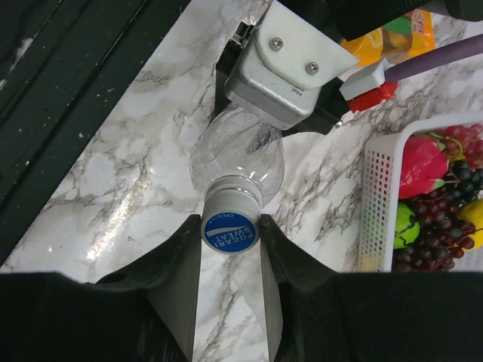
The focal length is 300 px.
(1) Is the gripper located left or right of the orange foil snack packet in the camera view?
Solution: left
(2) On the screen, to get to the bottle, which vertical direction does the orange foil snack packet need to take?
Solution: down
(3) Hey, can you tell me whether the orange foil snack packet is closer to the camera or farther from it than the bottle?
Solution: farther
(4) Taking the orange foil snack packet as the fixed target, in which direction, right or left, must the bottle travel within the frame?
Solution: right
